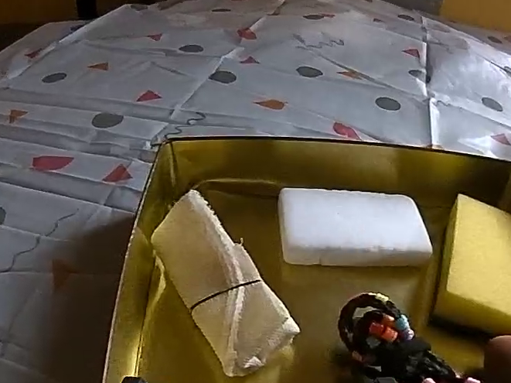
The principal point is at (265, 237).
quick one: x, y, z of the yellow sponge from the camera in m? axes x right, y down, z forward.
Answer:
(0.147, 0.006, 0.272)
